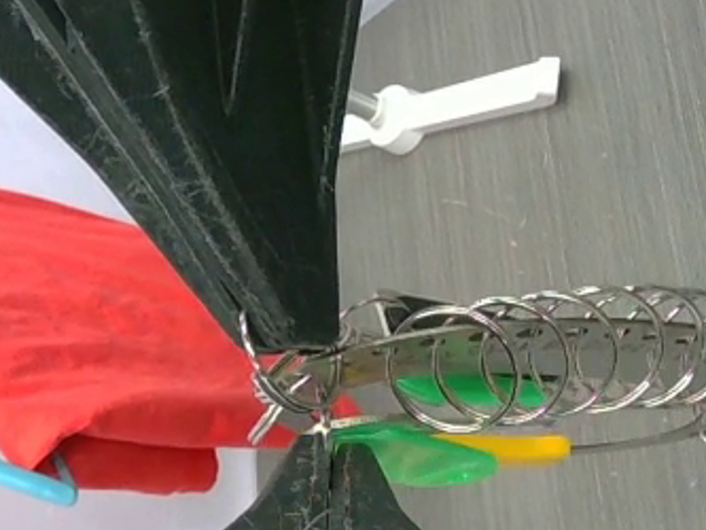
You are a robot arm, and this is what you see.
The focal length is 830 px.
**Could you check which is nearer to the camera, the spot at pixel (15, 134) or the spot at pixel (338, 501)?**
Looks like the spot at pixel (338, 501).

**How far back from the lens is the spot at pixel (531, 291), in cm?**
That's 64 centimeters.

**Check which of the spot at pixel (702, 465) and the spot at pixel (369, 374) is farther from the camera.**
Farther: the spot at pixel (702, 465)

**Estimate the real-world distance between the spot at pixel (579, 473) and the spot at pixel (268, 30). I need it in cm.**
Straight line: 50 centimeters.

